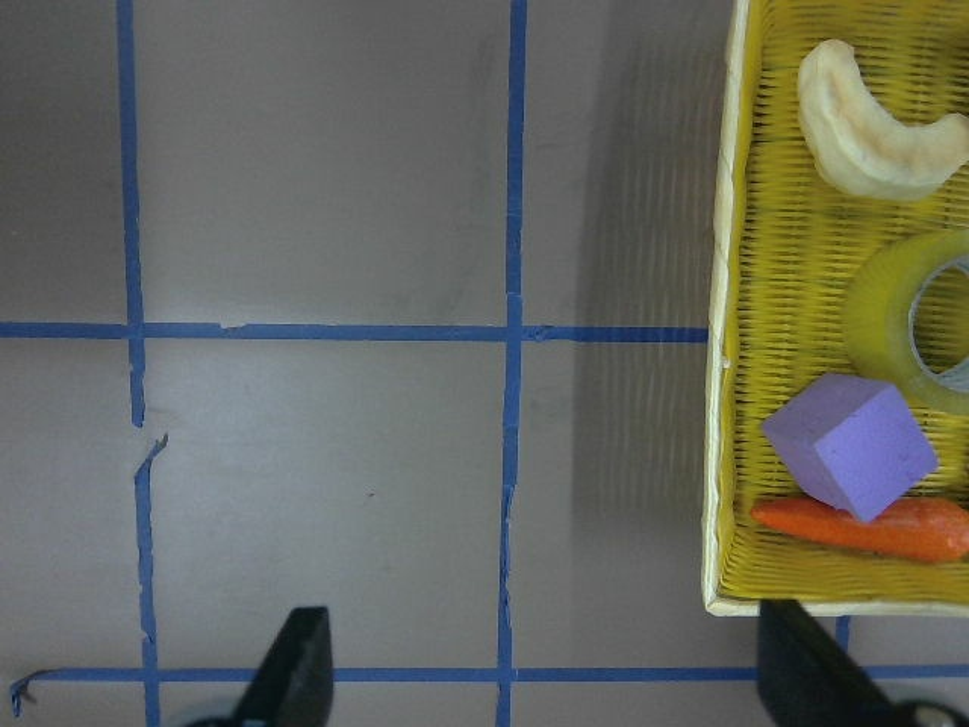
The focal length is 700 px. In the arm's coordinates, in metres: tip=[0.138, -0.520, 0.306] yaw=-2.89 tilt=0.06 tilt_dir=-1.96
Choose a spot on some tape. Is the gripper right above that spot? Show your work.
Tape: at (886, 291)
Going straight down, the gripper lands at: (494, 427)
Gap right in the picture ≈ 0.232 m
Gap up in the picture ≈ 0.083 m
Picture right, in the arm's axes = (cos(yaw), sin(yaw)) = (cos(-2.89), sin(-2.89)) = (-0.969, -0.249)
Picture up, in the arm's axes = (-sin(yaw), cos(yaw)) = (0.249, -0.969)
Move = gap right × picture right + gap up × picture up = 0.232 × (-0.969, -0.249) + 0.083 × (0.249, -0.969) = (-0.204, -0.138) m
New position = tip + move = (0.138, -0.520) + (-0.204, -0.138) = (-0.066, -0.658) m
Length of the move = √((-0.204)² + (-0.138)²) = 0.246 m
Lined up (within 0.02 m)? 0.246 ≥ 0.02, so no
